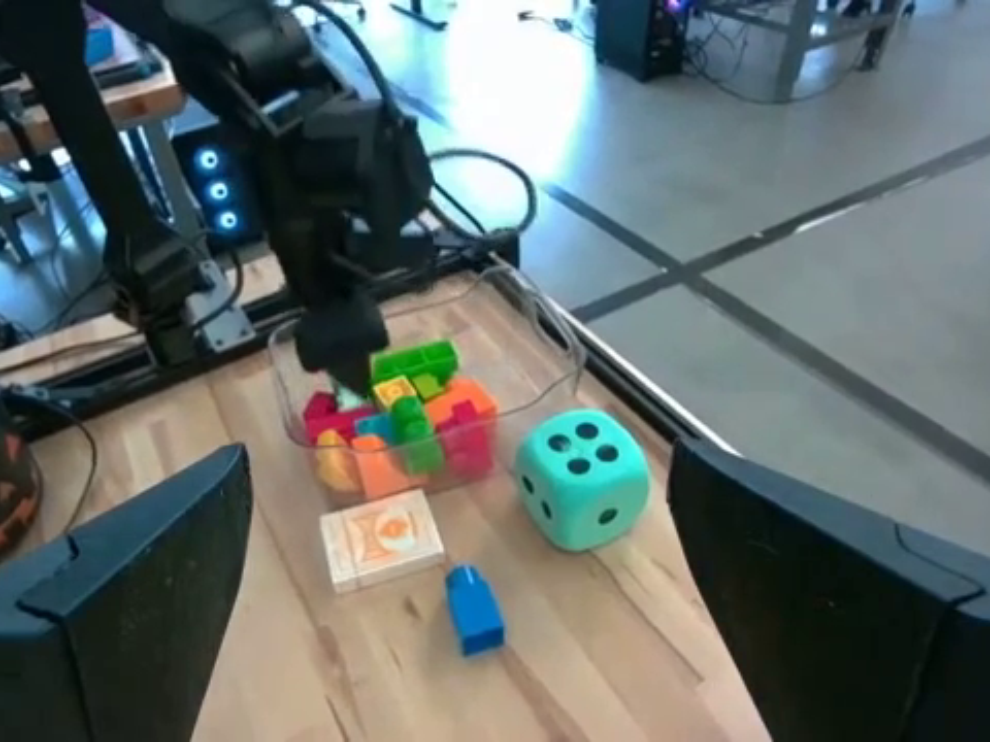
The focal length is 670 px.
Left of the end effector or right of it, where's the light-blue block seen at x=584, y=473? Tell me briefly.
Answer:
Right!
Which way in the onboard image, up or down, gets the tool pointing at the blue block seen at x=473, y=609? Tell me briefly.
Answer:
Camera frame says down.
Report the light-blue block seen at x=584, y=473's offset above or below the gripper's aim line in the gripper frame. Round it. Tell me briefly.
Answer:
Move the gripper 0.20 metres down.
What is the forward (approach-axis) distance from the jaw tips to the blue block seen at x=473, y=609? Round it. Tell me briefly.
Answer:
0.29 metres from the fingertips.
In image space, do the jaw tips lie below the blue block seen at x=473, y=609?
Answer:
No.
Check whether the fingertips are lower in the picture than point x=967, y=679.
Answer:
No.
